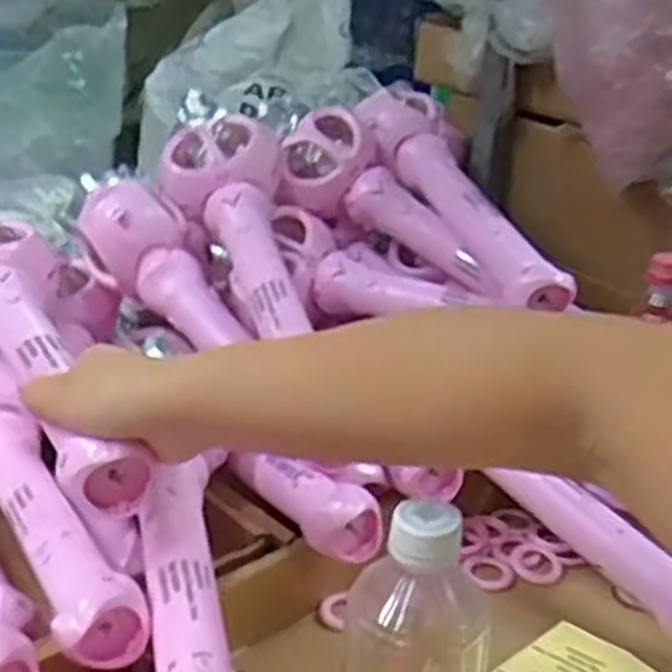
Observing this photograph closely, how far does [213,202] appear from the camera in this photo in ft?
2.525

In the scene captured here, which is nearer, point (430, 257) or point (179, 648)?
point (179, 648)

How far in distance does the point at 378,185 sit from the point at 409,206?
3.2cm

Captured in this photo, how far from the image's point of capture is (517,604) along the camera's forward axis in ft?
2.111

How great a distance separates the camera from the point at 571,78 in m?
0.756

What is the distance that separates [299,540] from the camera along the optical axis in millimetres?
605

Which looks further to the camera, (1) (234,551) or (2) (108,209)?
(2) (108,209)

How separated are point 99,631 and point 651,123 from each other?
54.6cm

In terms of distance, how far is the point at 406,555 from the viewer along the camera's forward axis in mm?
395

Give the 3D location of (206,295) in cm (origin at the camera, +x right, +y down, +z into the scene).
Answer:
(-10.1, -3.0, 75.0)

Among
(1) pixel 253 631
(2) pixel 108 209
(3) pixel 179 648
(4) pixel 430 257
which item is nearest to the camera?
(3) pixel 179 648

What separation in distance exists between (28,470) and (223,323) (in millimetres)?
200

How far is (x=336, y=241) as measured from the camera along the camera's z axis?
854 millimetres

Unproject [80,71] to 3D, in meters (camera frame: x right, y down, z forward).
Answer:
(-0.467, -0.479, 1.811)

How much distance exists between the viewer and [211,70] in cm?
195.2

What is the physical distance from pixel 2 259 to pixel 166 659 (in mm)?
340

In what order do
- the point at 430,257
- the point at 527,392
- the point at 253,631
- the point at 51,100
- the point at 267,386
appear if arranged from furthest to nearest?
1. the point at 51,100
2. the point at 430,257
3. the point at 253,631
4. the point at 267,386
5. the point at 527,392

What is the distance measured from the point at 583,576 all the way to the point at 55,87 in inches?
56.99

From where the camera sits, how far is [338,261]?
31.34 inches

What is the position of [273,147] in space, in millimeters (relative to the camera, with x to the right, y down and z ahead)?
(-53, -157, 822)

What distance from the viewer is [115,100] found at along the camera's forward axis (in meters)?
1.906

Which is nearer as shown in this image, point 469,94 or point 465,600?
point 465,600

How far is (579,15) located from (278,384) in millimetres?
443
